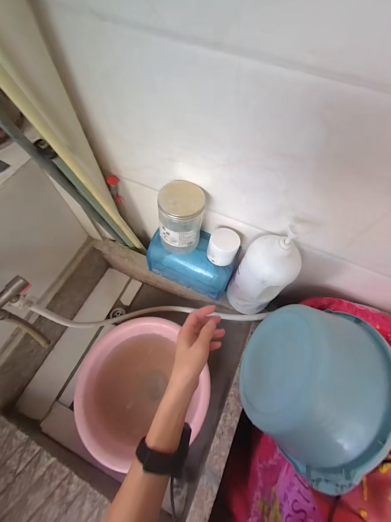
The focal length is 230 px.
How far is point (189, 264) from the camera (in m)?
0.561
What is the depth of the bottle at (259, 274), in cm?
52.5
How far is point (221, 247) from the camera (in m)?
0.520
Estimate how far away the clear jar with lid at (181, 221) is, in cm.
52.4
